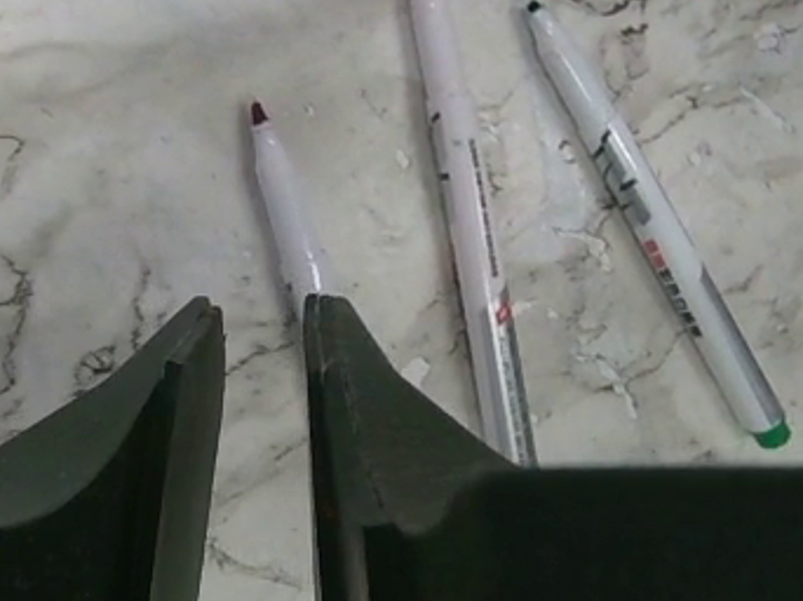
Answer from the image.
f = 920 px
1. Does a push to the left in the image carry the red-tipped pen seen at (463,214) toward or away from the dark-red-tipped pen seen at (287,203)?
toward
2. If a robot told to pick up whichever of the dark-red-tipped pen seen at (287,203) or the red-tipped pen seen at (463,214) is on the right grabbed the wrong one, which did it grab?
the dark-red-tipped pen
